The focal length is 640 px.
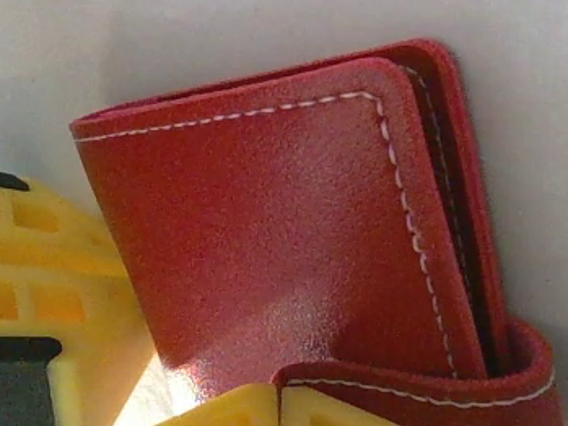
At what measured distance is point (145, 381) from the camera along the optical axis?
0.167m

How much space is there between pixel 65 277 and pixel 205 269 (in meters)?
0.038

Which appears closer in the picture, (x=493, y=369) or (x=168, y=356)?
(x=493, y=369)

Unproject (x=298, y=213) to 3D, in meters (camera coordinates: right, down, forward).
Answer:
(0.002, 0.000, 0.087)

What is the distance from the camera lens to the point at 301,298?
0.305 feet

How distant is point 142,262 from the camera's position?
4.53 inches

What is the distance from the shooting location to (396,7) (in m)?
0.085

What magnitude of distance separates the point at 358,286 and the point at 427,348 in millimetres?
12

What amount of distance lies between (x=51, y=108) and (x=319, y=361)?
0.300 ft

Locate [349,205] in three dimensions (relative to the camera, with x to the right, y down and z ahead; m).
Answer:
(0.008, -0.001, 0.081)

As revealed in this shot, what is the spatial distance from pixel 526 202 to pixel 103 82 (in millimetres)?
87

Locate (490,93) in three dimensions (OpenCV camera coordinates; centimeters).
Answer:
(2.7, -1.5, 8.2)

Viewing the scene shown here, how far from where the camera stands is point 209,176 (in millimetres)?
94

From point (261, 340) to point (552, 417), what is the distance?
0.043 meters

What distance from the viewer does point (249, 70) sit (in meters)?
0.105

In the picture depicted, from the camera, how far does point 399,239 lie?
80mm

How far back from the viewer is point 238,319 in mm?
104

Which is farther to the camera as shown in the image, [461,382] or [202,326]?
[202,326]

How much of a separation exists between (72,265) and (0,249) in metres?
0.015

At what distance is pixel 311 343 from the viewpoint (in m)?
0.096

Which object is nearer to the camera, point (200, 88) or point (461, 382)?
point (461, 382)
